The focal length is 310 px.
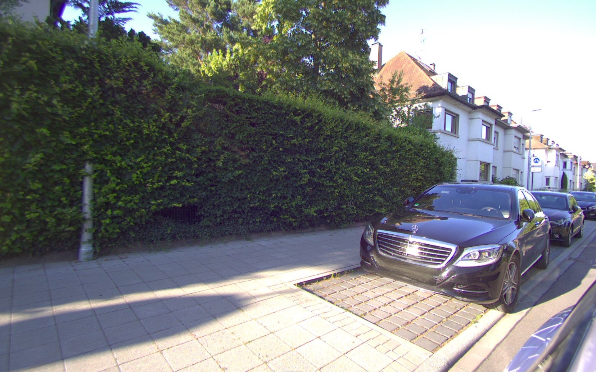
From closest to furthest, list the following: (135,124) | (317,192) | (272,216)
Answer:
(135,124)
(272,216)
(317,192)

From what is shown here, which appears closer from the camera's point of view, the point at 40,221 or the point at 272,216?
the point at 40,221

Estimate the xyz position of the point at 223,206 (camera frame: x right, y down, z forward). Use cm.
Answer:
(-138, 45, 600)

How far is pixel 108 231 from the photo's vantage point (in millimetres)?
4688

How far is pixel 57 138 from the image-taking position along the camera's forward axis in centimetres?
416

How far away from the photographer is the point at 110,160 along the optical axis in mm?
4636

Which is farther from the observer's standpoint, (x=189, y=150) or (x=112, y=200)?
(x=189, y=150)

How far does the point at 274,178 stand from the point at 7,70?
4.39 m

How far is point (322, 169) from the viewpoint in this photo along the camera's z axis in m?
7.53

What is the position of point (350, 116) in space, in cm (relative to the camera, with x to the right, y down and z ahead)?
(144, -162, 785)

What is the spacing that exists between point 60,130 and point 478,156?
2475 centimetres

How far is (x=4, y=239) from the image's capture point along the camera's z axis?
3996 mm

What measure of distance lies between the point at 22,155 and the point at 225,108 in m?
3.53

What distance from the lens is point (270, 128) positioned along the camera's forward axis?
21.1 ft

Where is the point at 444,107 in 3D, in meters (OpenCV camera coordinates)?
(9.72, -4.66, 19.86)

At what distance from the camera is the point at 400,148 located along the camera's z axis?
10.0 metres

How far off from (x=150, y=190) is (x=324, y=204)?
166 inches

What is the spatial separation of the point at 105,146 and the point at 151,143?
2.11ft

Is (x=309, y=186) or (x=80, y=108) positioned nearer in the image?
(x=80, y=108)

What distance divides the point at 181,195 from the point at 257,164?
5.44 ft

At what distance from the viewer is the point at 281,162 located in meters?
6.68

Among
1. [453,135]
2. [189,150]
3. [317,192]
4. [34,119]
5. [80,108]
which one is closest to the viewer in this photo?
[34,119]

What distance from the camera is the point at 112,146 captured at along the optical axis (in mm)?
4676
